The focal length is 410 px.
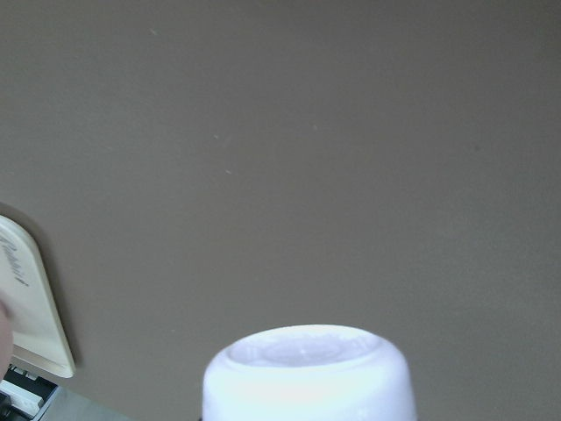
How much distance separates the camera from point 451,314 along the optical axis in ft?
0.916

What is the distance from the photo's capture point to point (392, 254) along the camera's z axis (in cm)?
26.2

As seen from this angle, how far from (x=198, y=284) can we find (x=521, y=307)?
0.788 ft

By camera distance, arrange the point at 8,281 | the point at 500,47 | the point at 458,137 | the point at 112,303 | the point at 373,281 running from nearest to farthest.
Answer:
the point at 500,47
the point at 458,137
the point at 373,281
the point at 112,303
the point at 8,281

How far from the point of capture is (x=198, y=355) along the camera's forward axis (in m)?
0.427

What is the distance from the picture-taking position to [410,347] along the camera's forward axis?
1.034 feet

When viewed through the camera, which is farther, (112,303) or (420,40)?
(112,303)

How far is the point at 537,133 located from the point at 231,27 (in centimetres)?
15.5

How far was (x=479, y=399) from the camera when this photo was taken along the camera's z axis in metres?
0.329

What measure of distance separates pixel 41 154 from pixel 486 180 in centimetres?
30.2

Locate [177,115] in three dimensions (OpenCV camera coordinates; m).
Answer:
(-0.062, -0.059, 0.245)

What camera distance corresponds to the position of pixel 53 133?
0.943 feet

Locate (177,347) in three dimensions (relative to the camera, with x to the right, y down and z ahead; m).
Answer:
(-0.109, 0.143, 0.432)

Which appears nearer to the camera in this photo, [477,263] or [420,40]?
[420,40]

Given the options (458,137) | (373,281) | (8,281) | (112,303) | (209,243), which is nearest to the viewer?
(458,137)

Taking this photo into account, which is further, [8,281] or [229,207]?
[8,281]

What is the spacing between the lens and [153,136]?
0.261 metres

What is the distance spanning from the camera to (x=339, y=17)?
0.184 m

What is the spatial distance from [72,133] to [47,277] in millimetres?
210

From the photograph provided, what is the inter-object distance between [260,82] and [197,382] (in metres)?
0.374

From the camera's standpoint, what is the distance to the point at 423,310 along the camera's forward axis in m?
0.286

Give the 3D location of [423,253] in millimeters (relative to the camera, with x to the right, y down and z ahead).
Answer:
(89, 25, 254)

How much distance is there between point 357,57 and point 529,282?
0.169 meters
